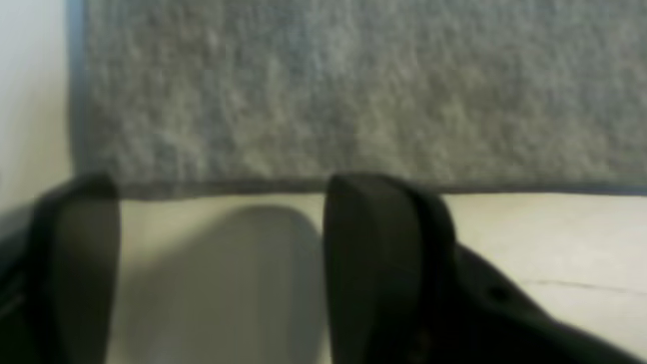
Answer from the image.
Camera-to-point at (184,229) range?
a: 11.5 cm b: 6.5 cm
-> a
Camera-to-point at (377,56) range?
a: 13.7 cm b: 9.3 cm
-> a
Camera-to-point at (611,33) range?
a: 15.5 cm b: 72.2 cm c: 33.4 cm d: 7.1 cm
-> a
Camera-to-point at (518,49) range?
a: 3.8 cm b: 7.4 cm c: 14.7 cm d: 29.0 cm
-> c
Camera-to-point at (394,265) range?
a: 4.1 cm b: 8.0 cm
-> b
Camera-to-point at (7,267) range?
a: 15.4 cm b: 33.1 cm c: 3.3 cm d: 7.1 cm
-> d
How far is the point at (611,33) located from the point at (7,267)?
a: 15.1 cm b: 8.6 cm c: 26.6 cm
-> a
